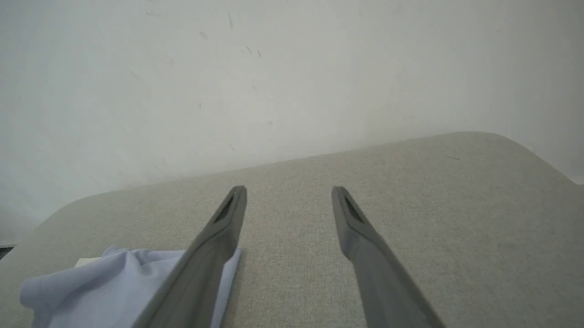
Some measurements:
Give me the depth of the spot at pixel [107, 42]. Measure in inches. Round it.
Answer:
around 19 inches
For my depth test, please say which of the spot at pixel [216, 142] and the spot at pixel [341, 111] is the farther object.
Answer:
the spot at pixel [216, 142]
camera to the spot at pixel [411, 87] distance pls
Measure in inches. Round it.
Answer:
around 19 inches
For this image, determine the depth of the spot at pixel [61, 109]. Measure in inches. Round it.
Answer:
around 23 inches
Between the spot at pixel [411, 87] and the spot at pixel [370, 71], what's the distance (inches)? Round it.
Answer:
around 4 inches
